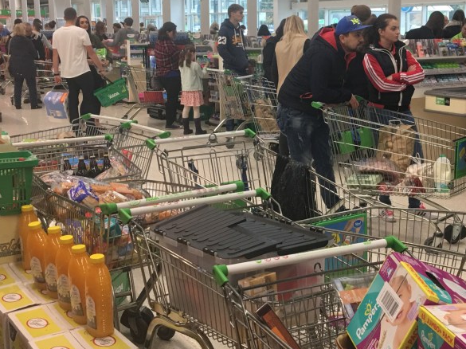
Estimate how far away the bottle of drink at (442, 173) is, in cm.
487.1
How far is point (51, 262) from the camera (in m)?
3.17
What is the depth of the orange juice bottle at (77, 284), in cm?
289.8
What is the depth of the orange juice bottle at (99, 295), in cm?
282.8
